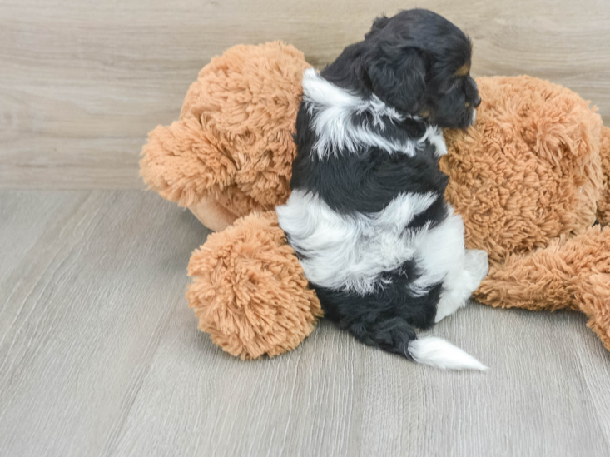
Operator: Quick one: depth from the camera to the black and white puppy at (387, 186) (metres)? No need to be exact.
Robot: I'd say 0.57 metres.
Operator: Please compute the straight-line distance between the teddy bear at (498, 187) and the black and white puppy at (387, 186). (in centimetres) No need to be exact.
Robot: About 11 centimetres, straight-line.
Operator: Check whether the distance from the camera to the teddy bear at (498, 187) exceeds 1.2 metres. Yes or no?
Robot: no
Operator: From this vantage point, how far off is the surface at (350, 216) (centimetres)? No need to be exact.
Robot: It's roughly 57 centimetres from the lens.
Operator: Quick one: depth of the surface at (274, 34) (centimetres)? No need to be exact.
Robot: Somewhere near 71 centimetres.
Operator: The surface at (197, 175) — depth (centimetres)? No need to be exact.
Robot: Close to 62 centimetres.
